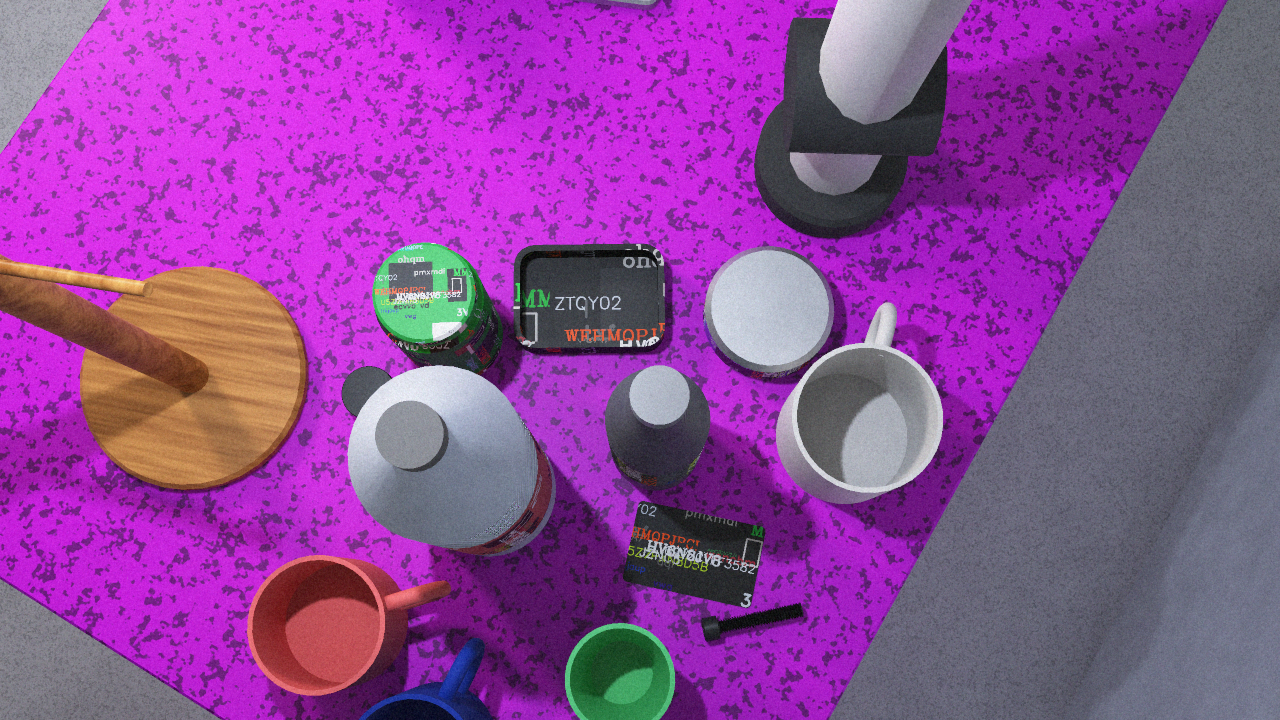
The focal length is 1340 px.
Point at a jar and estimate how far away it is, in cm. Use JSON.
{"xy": [437, 308], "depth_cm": 77.3}
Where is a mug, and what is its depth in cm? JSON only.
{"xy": [443, 697], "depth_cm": 78.0}
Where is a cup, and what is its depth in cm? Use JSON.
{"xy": [620, 675], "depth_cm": 86.6}
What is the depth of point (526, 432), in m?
0.693
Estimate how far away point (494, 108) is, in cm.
93.7
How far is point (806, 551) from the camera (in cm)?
88.3
